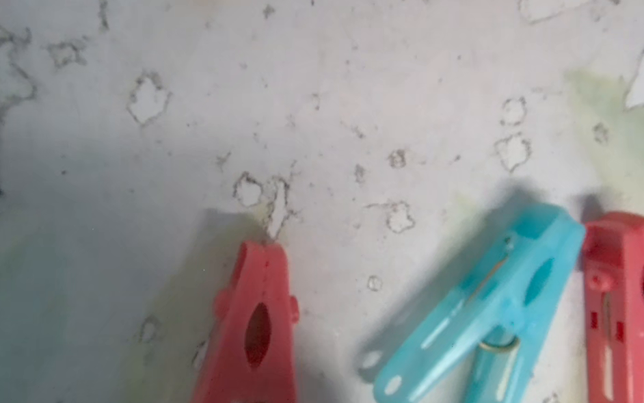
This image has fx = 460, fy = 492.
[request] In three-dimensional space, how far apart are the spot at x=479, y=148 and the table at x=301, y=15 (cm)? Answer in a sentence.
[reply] The vector from the spot at x=479, y=148 to the table at x=301, y=15 has a length of 4.8 centimetres.
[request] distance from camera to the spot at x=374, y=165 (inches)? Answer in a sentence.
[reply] The depth of the spot at x=374, y=165 is 3.9 inches.
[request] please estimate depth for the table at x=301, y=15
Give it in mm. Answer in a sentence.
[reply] Measured from the camera, the table at x=301, y=15 is 92 millimetres away.
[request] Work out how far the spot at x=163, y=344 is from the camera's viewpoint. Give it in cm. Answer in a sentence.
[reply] Measured from the camera, the spot at x=163, y=344 is 9.2 centimetres away.
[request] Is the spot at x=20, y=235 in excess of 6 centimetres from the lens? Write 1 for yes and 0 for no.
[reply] 1
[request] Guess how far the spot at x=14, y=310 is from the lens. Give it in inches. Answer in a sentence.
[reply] Measured from the camera, the spot at x=14, y=310 is 3.3 inches away.
